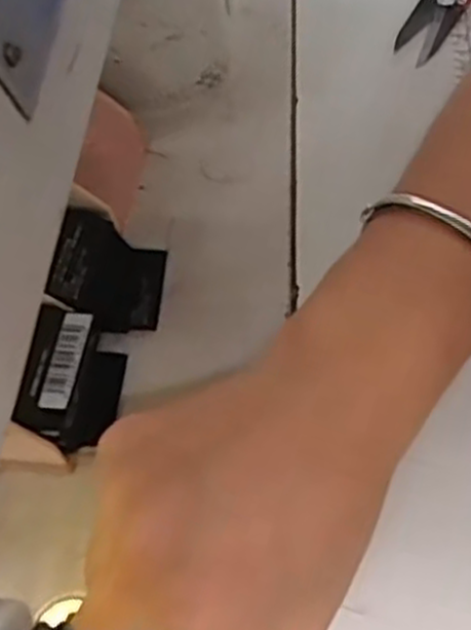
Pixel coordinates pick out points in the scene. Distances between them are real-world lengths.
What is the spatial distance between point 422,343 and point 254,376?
0.175ft

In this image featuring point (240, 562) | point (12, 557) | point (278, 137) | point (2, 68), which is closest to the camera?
point (2, 68)

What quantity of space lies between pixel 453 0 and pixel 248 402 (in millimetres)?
238

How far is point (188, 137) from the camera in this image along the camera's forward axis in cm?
35.6

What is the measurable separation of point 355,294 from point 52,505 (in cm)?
13.2

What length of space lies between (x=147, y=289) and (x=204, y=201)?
4.6 cm

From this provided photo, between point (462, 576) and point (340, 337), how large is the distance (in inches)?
3.61

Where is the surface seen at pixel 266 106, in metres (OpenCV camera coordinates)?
(0.014, -0.094, 0.357)

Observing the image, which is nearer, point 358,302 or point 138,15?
point 358,302

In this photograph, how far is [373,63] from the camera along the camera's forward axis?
35.9 cm

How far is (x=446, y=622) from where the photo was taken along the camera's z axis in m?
0.269

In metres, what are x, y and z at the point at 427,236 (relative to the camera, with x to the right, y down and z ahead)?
(0.063, -0.026, 0.261)

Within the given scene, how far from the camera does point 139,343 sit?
317 millimetres

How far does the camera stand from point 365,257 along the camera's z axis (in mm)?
269

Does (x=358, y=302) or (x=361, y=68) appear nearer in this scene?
(x=358, y=302)

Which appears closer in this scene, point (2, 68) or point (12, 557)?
point (2, 68)

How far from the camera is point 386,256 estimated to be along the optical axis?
266 millimetres

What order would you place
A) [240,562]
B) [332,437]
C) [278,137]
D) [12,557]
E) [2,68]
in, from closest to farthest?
1. [2,68]
2. [240,562]
3. [332,437]
4. [12,557]
5. [278,137]

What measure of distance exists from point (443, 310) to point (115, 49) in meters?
0.173

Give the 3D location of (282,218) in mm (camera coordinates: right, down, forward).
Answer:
(20, -40, 333)

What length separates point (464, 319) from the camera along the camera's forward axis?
0.253 m

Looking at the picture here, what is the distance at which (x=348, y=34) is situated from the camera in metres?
0.372

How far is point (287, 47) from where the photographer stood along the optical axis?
14.65 inches
